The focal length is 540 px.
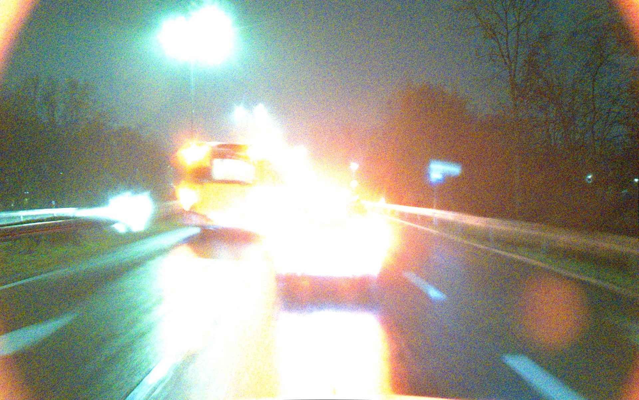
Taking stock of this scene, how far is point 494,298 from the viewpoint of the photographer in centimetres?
835

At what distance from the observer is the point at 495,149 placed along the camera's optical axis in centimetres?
3339

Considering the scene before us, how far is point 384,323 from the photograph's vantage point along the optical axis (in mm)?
6696

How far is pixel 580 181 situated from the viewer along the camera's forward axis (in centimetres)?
2255

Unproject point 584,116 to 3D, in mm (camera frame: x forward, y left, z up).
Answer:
(32767, -15868, 4660)

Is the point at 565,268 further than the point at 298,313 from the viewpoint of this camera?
Yes

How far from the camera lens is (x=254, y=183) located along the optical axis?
17910 millimetres

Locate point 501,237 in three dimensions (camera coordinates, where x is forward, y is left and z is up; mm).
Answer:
(20260, -6664, -1468)

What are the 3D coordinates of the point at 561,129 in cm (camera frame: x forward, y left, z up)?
(3895, -1715, 463)

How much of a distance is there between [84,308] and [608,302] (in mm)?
7569

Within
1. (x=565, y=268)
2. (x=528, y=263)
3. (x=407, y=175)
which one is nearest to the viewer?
(x=565, y=268)

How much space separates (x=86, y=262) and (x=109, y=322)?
5.95 m

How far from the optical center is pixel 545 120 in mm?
38889

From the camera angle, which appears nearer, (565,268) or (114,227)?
(565,268)

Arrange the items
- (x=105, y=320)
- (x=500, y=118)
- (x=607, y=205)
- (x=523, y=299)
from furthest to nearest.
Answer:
(x=500, y=118) > (x=607, y=205) > (x=523, y=299) > (x=105, y=320)

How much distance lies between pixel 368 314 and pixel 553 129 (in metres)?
36.1

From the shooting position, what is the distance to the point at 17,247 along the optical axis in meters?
12.1

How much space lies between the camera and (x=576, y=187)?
2276cm

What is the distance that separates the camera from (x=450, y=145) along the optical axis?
2783 centimetres

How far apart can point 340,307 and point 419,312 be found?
1148 mm

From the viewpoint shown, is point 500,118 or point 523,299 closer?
point 523,299

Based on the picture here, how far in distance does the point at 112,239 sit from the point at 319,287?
1037 cm

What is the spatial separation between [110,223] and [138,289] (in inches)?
348
